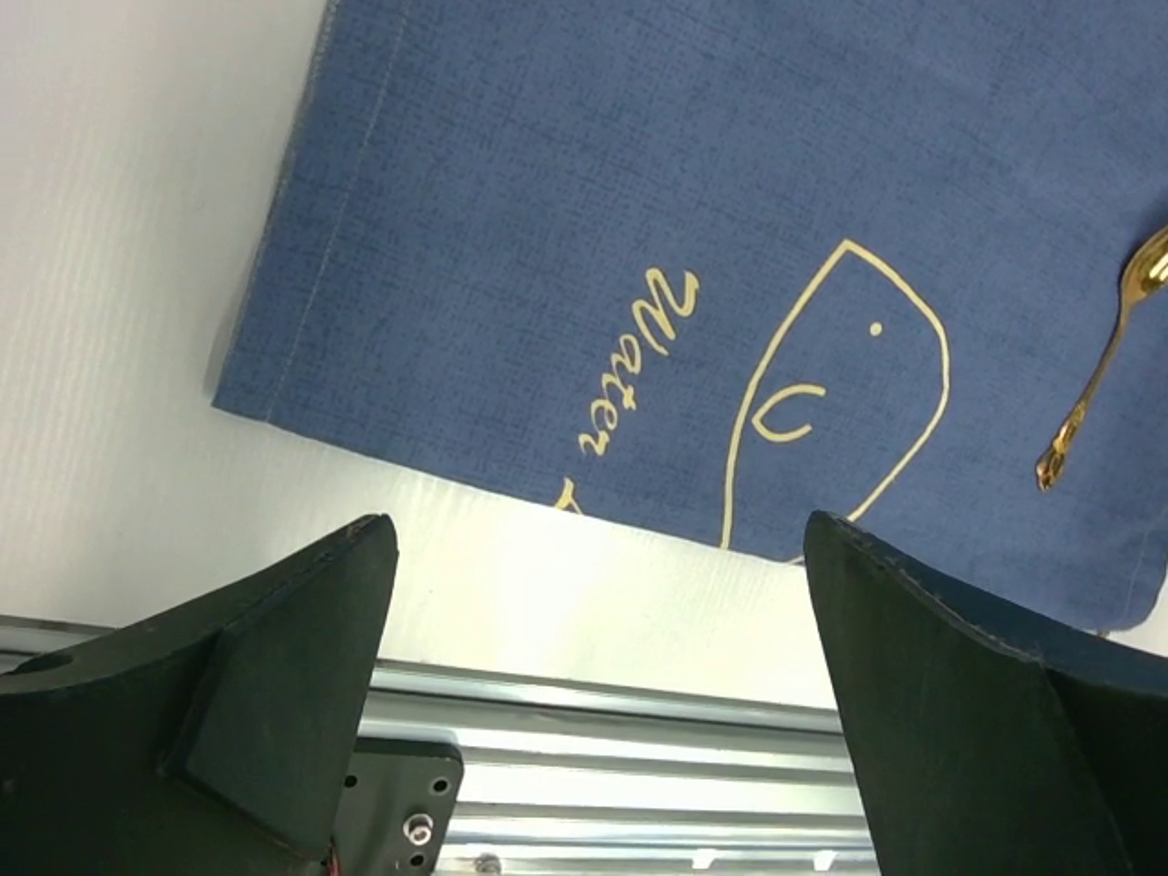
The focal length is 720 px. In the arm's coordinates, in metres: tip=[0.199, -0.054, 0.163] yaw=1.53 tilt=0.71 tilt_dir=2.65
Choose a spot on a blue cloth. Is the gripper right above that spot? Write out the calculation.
Blue cloth: pixel (707, 272)
Spot straight below the gripper: (471, 403)
Error right in the image: about 0.101 m
Error up in the image: about 0.050 m
Image right, in the arm's axes = (cos(yaw), sin(yaw)) = (cos(1.53), sin(1.53)) = (0.041, 0.999)
Image up, in the arm's axes = (-sin(yaw), cos(yaw)) = (-0.999, 0.041)
Move = error right * image right + error up * image up = 0.101 * (0.041, 0.999) + 0.050 * (-0.999, 0.041) = (-0.046, 0.103) m
Goal = tip + move = (0.199, -0.054) + (-0.046, 0.103) = (0.153, 0.049) m
Length of the move = sqrt((-0.046)^2 + 0.103^2) = 0.113 m
Lined up (within 0.02 m)? 0.113 >= 0.02, so no
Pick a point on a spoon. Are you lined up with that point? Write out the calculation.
Spoon: pixel (1137, 291)
Spot straight below the gripper: (471, 403)
Error right in the image: about 0.365 m
Error up in the image: about 0.038 m
Image right, in the arm's axes = (cos(yaw), sin(yaw)) = (cos(1.53), sin(1.53)) = (0.041, 0.999)
Image up, in the arm's axes = (-sin(yaw), cos(yaw)) = (-0.999, 0.041)
Move = error right * image right + error up * image up = 0.365 * (0.041, 0.999) + 0.038 * (-0.999, 0.041) = (-0.023, 0.366) m
Goal = tip + move = (0.199, -0.054) + (-0.023, 0.366) = (0.176, 0.312) m
Length of the move = sqrt((-0.023)^2 + 0.366^2) = 0.367 m
Lined up (within 0.02 m)? 0.367 >= 0.02, so no
